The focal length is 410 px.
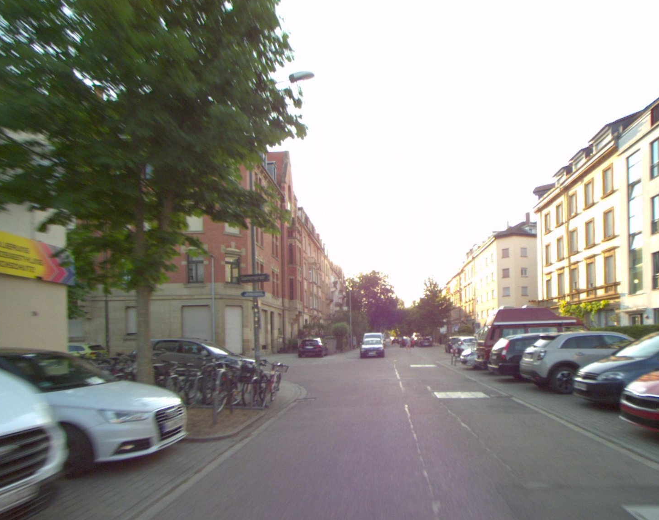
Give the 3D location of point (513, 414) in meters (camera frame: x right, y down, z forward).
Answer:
(3.77, 3.13, 7.67)

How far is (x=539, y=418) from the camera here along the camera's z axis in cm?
734

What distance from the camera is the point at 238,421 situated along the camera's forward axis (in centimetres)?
797

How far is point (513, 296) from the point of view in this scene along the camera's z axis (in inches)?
2285

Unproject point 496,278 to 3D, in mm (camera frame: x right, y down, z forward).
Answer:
(25616, 2788, 61253)

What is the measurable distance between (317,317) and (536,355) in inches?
2011

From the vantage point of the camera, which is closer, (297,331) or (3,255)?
(3,255)

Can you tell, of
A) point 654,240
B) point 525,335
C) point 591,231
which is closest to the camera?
point 525,335

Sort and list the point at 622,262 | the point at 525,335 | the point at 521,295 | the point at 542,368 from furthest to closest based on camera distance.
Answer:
the point at 521,295, the point at 622,262, the point at 525,335, the point at 542,368

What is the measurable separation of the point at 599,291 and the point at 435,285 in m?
28.8

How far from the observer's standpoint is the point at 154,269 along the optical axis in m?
7.92

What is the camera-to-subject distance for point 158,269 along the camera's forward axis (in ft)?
28.7

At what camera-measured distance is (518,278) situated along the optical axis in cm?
5832

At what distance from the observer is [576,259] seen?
3524cm

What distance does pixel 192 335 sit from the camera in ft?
96.7

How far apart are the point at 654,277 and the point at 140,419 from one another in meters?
29.7

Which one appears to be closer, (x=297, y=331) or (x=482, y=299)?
(x=297, y=331)

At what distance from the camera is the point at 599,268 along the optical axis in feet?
102

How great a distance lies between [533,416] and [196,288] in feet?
84.8

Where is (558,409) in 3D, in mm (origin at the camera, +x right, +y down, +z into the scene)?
(4891, 3146, 7869)

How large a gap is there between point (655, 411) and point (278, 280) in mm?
36478

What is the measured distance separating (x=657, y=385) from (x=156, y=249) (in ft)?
28.8
